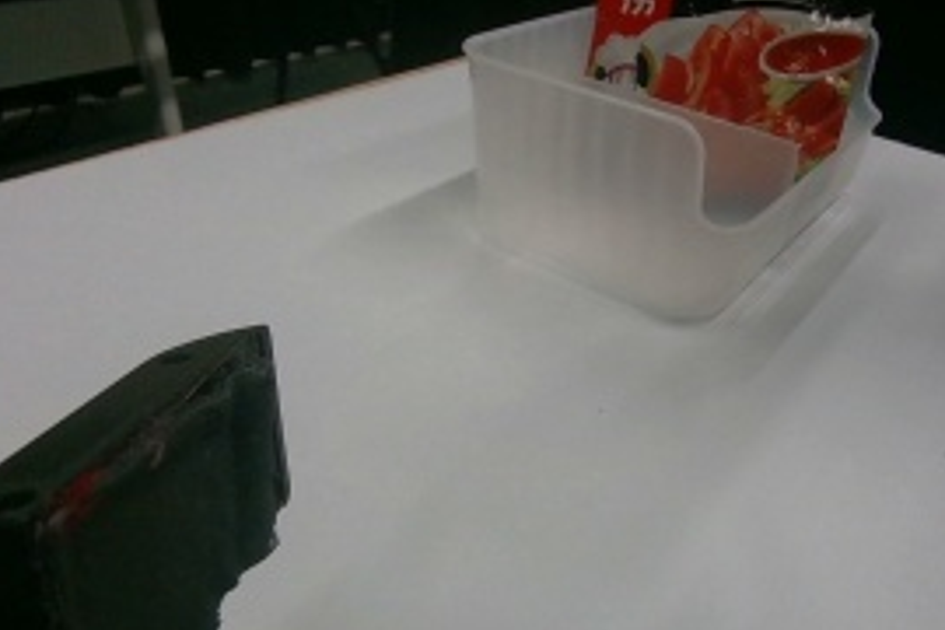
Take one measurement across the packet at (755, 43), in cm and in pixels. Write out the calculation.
Real size ≈ 14.0 cm
Edges: (593, 43), (869, 43)
Size in the image = 869 − 593 = 276 px
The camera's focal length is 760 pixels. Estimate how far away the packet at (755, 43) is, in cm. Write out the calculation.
Depth = focal length × real size ÷ size in the image = 760 × 14.0 ÷ 276 = 38.6 cm
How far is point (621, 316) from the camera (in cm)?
33.7
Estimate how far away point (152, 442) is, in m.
0.07
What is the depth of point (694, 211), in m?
0.30
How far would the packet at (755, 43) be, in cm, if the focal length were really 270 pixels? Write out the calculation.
Depth = focal length × real size ÷ size in the image = 270 × 14.0 ÷ 276 = 13.7 cm
